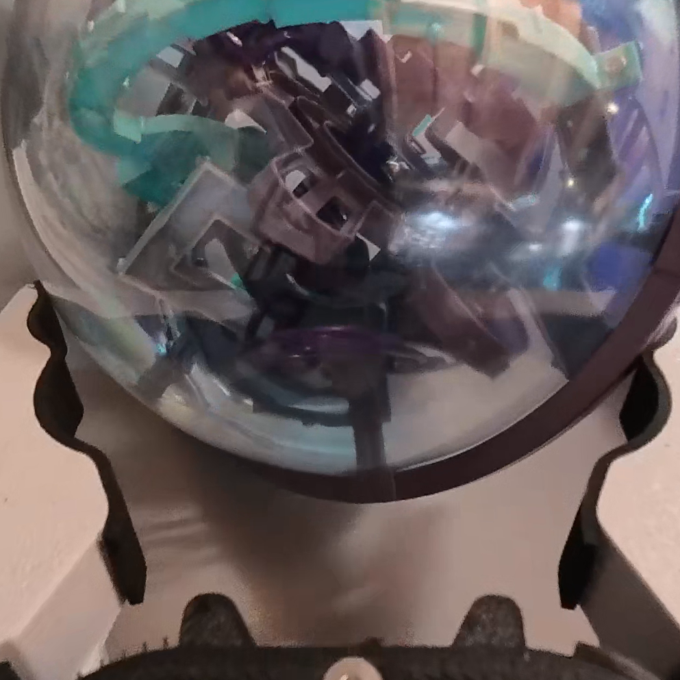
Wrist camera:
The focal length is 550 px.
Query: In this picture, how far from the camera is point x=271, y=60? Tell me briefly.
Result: Maybe 3.2 inches.
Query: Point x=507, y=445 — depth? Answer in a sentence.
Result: It's 4.1 inches away.
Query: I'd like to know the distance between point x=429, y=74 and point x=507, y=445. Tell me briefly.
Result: Straight line: 2.6 inches.
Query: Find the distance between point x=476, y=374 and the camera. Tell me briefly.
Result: Estimated at 3.8 inches.
